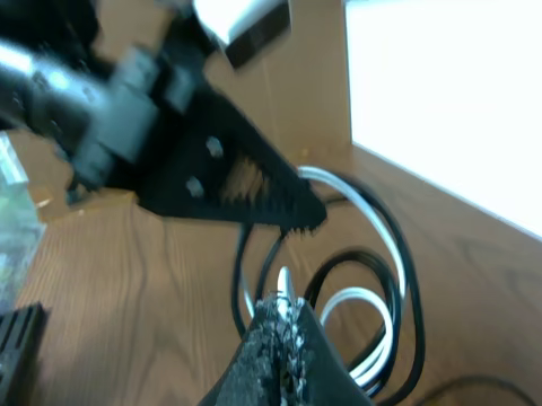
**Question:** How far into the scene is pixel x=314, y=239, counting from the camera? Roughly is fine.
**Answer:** Roughly 63 cm

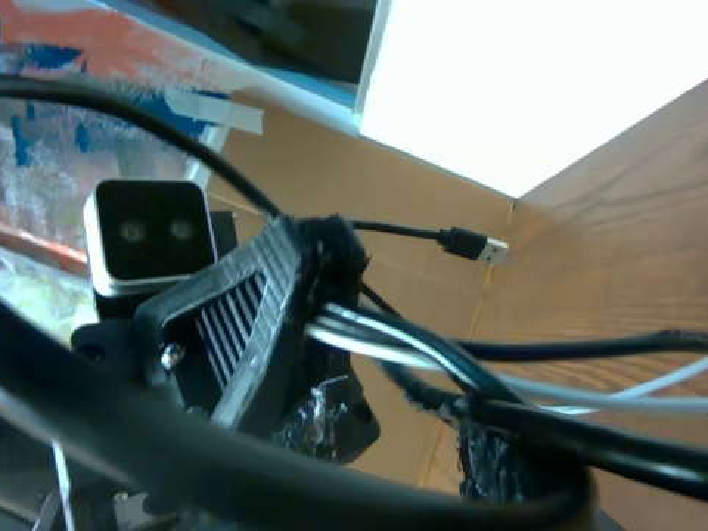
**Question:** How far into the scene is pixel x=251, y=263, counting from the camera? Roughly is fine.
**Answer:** Roughly 12 cm

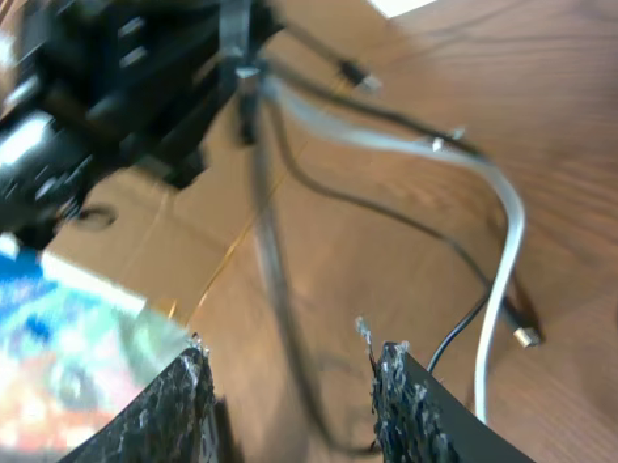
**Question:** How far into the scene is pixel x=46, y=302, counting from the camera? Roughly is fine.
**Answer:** Roughly 86 cm

